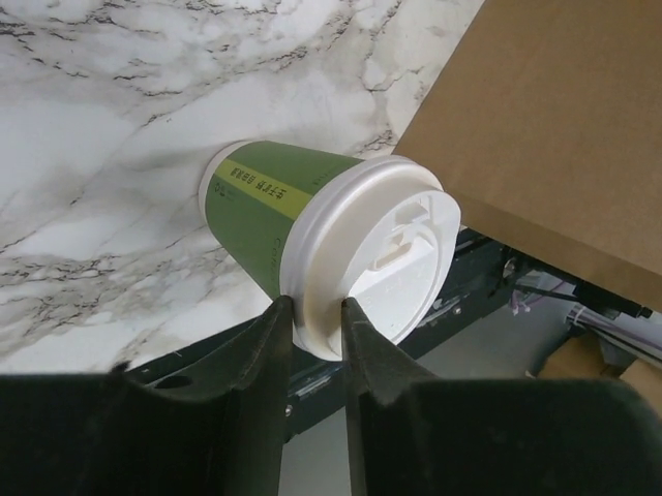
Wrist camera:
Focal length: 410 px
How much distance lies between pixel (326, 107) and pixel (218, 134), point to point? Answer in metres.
Approximately 0.072 m.
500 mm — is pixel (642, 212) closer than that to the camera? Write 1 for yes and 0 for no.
1
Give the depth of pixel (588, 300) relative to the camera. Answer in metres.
Approximately 0.479 m.
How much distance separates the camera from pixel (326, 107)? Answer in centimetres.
Approximately 25.2 cm.
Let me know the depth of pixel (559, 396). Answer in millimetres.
Approximately 32 mm.
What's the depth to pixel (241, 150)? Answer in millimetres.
Approximately 211 mm.
